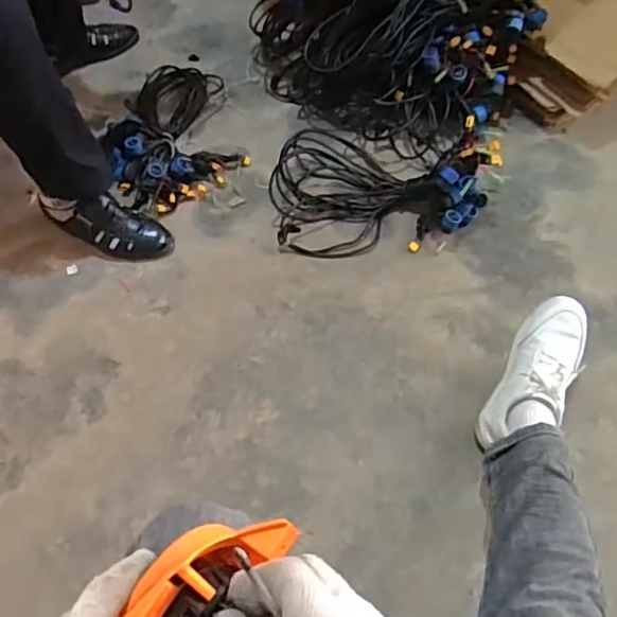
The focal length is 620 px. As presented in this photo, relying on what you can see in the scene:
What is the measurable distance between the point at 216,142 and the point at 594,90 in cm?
73.8

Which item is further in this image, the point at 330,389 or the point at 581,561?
the point at 330,389

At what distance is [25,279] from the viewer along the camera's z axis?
116.2cm

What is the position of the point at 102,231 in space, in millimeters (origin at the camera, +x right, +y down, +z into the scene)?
(-383, -143, 1147)

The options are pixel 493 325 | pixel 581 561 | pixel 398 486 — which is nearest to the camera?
pixel 581 561

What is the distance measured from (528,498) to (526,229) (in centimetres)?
54.5

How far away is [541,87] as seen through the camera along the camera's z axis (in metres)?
1.200

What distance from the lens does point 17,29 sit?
0.891m

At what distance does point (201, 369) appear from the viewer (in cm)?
104.4

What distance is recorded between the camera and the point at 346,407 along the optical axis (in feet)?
3.258

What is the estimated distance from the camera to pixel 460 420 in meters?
0.970

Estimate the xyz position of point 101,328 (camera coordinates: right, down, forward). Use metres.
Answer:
(-0.365, 0.035, 1.089)

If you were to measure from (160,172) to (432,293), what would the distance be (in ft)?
1.906

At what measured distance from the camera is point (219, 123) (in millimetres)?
1341

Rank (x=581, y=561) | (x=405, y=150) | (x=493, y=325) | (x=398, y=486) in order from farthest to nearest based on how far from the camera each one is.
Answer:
(x=405, y=150)
(x=493, y=325)
(x=398, y=486)
(x=581, y=561)

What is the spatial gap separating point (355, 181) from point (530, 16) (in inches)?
16.86

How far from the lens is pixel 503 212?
3.725ft

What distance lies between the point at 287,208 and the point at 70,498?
619 millimetres

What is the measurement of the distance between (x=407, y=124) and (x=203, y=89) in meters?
0.472

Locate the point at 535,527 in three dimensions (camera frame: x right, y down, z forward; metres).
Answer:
(0.254, 0.245, 0.691)

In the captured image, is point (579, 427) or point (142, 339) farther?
point (142, 339)

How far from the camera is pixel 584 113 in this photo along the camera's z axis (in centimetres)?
121.2

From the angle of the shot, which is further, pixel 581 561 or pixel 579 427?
pixel 579 427
